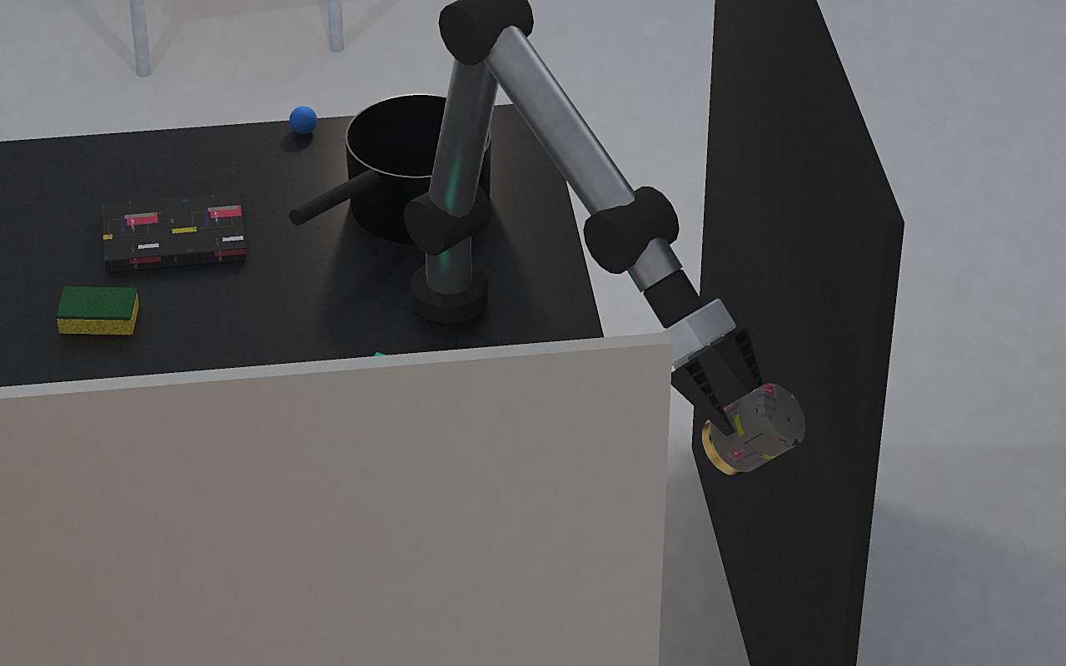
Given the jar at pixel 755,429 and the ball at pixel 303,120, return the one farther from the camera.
the ball
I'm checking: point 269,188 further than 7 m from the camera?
no
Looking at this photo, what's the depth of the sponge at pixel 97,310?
3.63 m
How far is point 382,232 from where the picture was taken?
3.79 m
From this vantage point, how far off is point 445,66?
5.42 m
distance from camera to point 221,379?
3.08 m
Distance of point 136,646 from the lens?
3.32 m
